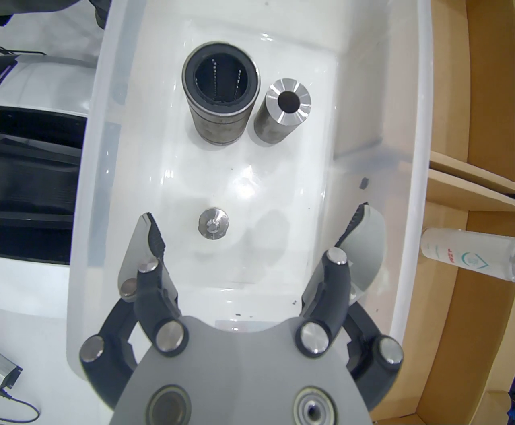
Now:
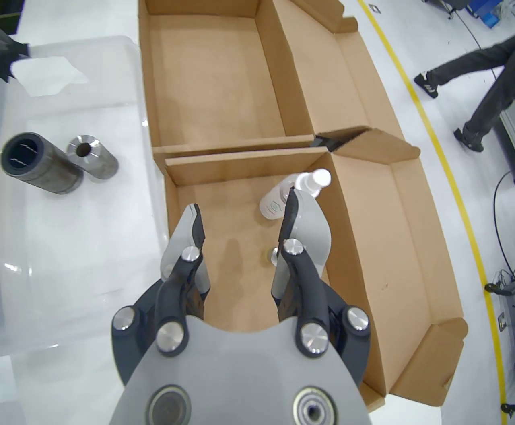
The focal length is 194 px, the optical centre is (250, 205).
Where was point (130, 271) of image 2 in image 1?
[266, 266]
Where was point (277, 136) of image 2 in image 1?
[457, 160]
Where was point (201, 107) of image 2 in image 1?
hidden
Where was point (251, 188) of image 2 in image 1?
hidden
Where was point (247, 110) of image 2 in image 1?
[439, 114]
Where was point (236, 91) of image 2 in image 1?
[435, 84]
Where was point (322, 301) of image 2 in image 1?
on the gripper
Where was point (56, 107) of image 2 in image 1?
[232, 16]
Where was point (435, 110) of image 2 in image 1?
out of view
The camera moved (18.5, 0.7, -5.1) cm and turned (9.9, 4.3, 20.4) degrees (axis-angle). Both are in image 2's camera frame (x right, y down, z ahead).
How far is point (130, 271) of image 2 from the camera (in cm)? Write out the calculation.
In image 1: (266, 266)
Lens distortion: small
With the camera's turn undone = (266, 266) rotated by (-9.9, -4.3, -20.4) degrees = (280, 296)
Shift in x = 280 - 130 = 150 px
Pixels from centre = 280 - 250 = 30 px
Depth = (focal length * move right - pixels from centre * move ahead) / shift = (194 * 18.5 - 30 * (-5.1)) / 150 = (3589 - (-153)) / 150 = 3742 / 150 = 24.9 cm
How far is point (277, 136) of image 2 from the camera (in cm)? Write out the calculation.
In image 1: (457, 160)
Lens distortion: too large to triangulate
Depth by eye: about 32.3 cm
